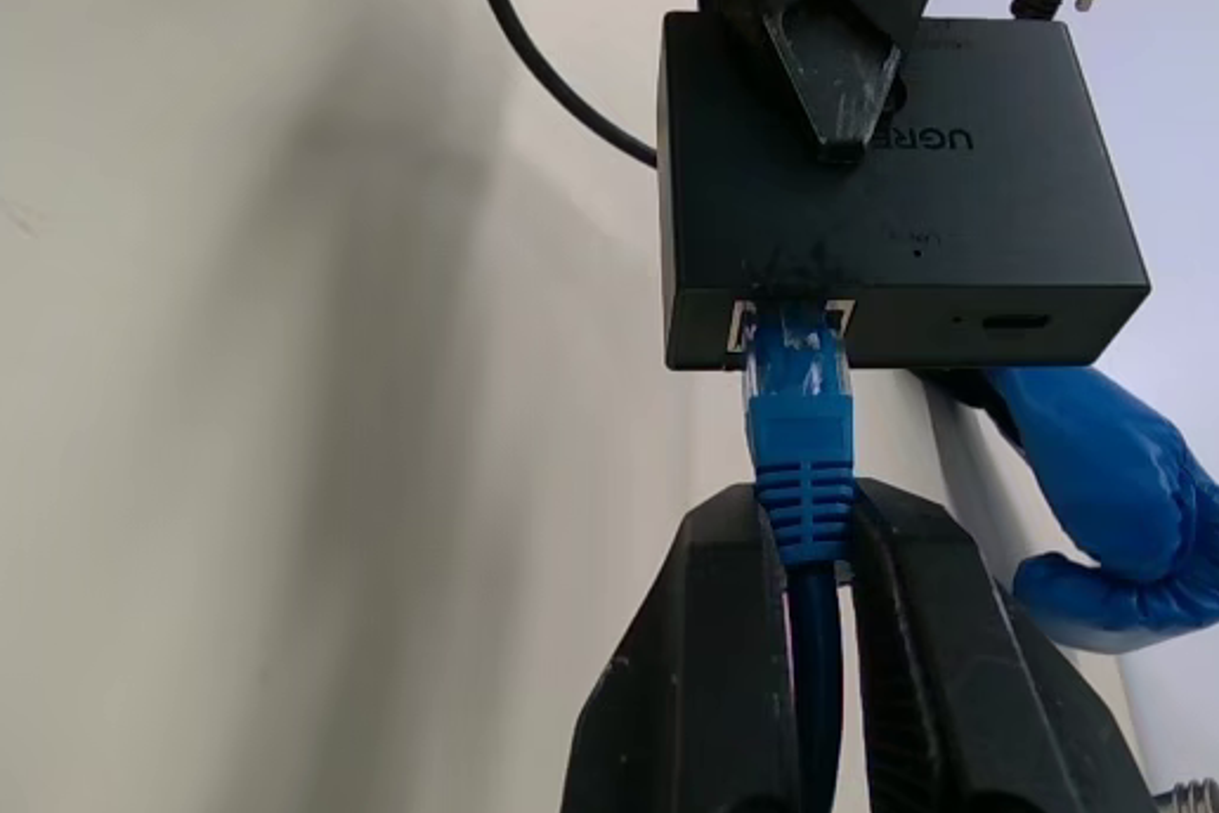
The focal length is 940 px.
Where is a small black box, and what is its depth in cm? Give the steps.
Position in the image: (976, 244)
Endpoints: (662, 191), (1118, 191)
Size in pixels = 1118 − 662 = 456 px
Actual size ≈ 5.7 cm
Depth = focal length × actual size / size in pixels = 940 × 5.7 / 456 = 11.8 cm
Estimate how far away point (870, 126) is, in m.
0.12
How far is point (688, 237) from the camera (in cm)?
11.1
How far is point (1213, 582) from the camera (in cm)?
45.1
